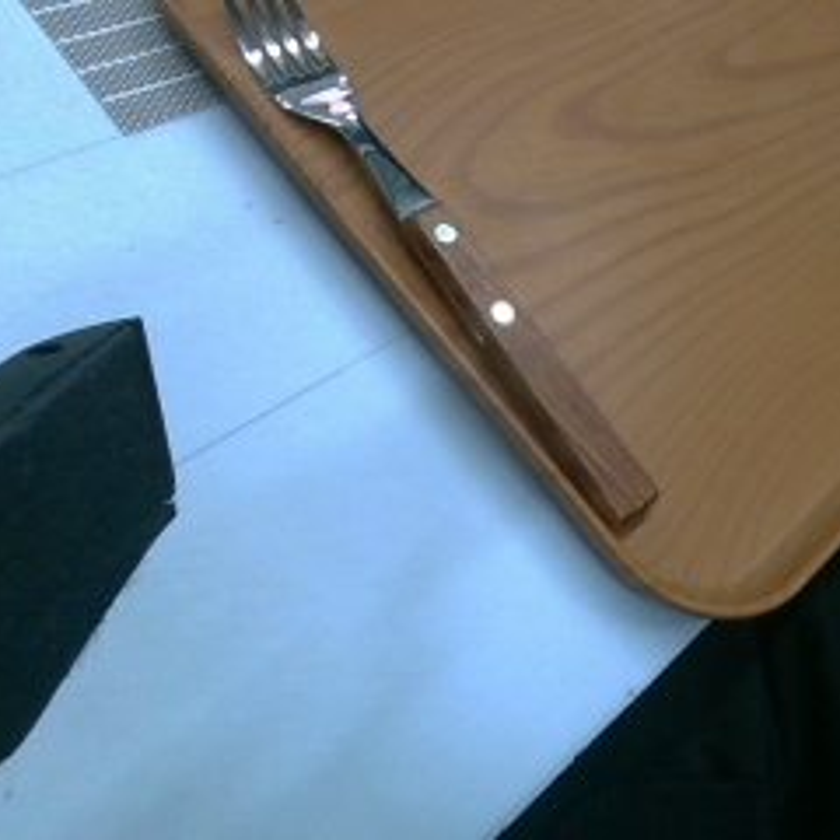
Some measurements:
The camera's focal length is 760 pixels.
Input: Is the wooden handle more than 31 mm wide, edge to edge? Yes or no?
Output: No
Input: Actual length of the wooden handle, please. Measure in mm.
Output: 100
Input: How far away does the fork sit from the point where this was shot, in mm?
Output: 225
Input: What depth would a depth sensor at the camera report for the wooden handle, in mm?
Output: 194
